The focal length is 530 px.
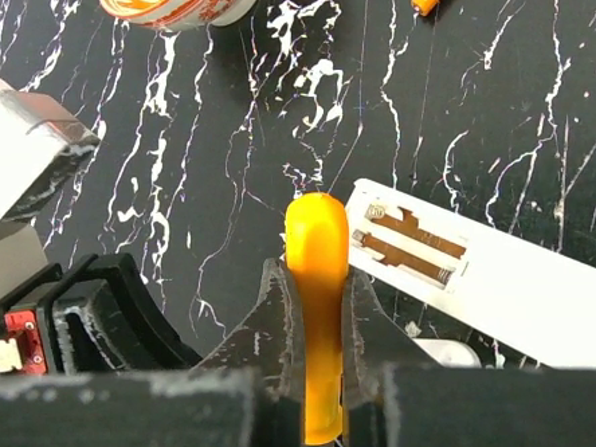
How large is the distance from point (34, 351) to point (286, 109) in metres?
0.180

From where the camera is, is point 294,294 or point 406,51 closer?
point 294,294

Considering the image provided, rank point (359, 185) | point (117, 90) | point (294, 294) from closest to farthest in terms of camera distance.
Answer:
1. point (294, 294)
2. point (359, 185)
3. point (117, 90)

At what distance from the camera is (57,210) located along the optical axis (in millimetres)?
384

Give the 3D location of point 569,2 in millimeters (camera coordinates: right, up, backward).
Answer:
(116, 95, -214)

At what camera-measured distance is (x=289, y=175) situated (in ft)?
0.897

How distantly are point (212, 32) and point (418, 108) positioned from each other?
0.167 meters

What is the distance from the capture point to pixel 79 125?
17.1 centimetres

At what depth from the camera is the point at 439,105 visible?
23.5 centimetres

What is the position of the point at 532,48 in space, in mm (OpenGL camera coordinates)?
(101, 75, -217)

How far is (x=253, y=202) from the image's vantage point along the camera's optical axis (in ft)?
0.926

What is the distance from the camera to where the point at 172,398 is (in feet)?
0.118

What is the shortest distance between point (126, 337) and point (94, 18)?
35.4 cm

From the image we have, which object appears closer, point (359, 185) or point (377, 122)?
point (359, 185)

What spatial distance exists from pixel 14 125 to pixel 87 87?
0.285m

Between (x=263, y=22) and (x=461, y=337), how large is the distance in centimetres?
22.2

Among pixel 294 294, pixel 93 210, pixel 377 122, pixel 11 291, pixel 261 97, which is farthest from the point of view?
pixel 93 210

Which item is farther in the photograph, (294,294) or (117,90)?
(117,90)

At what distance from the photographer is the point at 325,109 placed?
27.3 cm

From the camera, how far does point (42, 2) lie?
1.649 ft

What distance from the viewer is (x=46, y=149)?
0.149m

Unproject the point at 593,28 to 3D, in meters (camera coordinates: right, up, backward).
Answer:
(0.122, 0.080, -0.205)

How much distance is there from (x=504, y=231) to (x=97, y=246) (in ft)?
0.834
